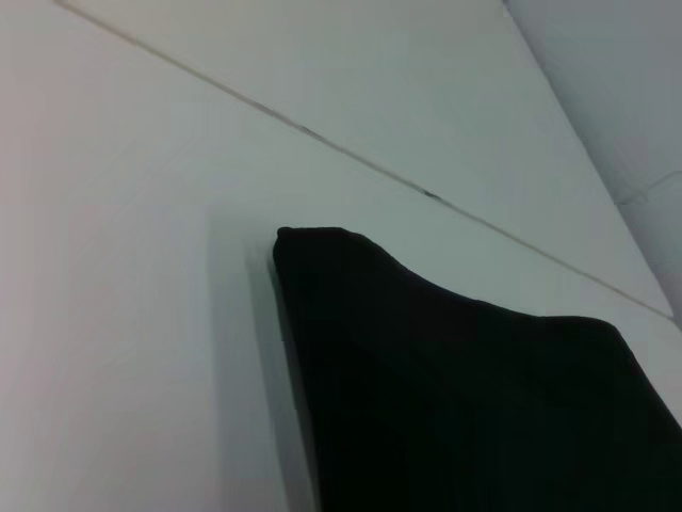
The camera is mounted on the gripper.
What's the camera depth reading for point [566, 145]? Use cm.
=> Its depth is about 77.7 cm.
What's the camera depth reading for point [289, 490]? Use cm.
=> Its depth is about 20.1 cm.
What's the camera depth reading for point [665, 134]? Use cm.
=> Its depth is about 79.6 cm.
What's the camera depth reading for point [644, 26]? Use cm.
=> Its depth is about 82.9 cm.
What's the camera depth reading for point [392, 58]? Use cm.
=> Its depth is about 49.1 cm.
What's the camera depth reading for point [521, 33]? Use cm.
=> Its depth is about 95.2 cm.
